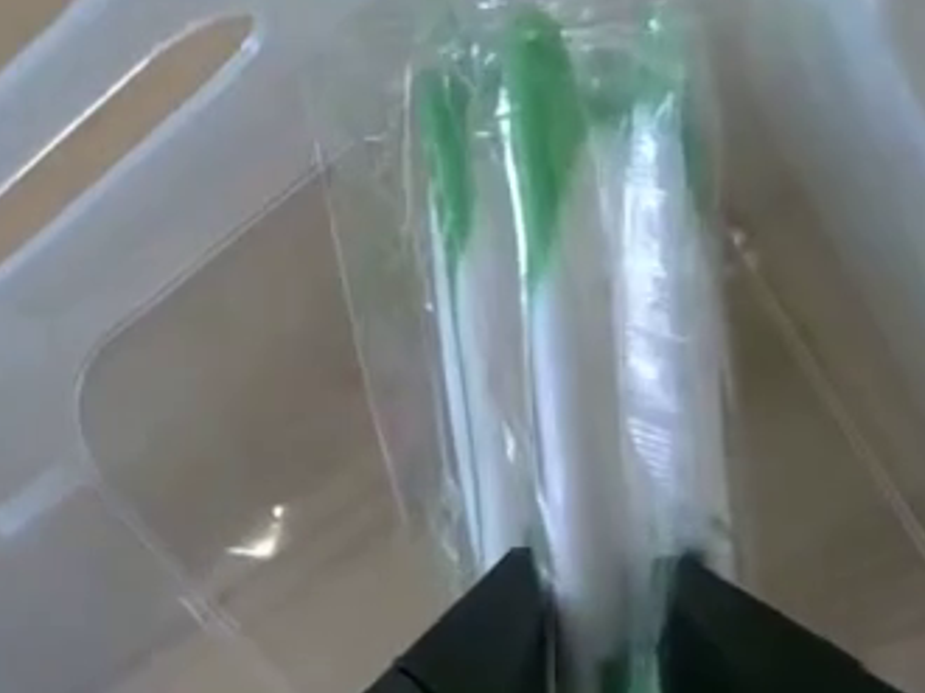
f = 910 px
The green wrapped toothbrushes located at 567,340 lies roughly 3 centimetres from the fingertips.
